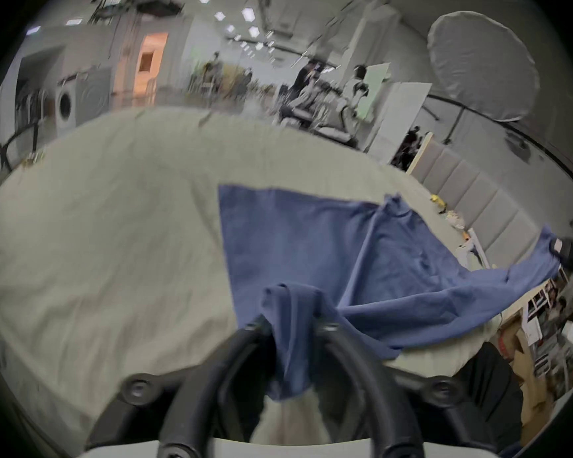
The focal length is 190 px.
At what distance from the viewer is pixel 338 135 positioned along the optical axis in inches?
102.68

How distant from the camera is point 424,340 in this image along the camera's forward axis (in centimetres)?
15.5

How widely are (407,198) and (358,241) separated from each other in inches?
21.90

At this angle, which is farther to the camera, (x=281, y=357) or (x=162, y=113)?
(x=162, y=113)

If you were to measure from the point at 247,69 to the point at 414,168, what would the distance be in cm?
620.4

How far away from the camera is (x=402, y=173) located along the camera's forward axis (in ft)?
3.538

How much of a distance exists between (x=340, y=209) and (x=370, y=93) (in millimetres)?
4243

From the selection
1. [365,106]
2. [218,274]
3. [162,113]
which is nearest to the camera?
[218,274]

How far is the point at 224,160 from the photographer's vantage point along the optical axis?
390 mm

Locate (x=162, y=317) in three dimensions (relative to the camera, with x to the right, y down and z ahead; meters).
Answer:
(-0.114, 0.079, 0.135)

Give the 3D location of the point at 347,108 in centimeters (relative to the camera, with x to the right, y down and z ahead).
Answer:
(91.3, -184.3, 240.5)

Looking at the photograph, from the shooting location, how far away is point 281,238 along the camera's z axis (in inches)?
10.07

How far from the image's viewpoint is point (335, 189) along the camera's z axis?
0.464 meters

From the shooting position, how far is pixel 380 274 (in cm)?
26.3

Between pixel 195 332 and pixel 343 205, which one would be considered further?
pixel 343 205

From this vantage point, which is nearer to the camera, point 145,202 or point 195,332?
point 195,332

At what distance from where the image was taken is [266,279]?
7.90 inches

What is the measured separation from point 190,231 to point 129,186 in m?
0.160

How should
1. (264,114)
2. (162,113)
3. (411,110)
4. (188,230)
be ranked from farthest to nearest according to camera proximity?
(264,114) > (411,110) > (162,113) > (188,230)

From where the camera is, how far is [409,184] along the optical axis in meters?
0.900

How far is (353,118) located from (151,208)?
124.44 inches

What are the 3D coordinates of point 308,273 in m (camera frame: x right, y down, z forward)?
(0.026, 0.054, 0.223)

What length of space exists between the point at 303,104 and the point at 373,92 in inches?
60.09
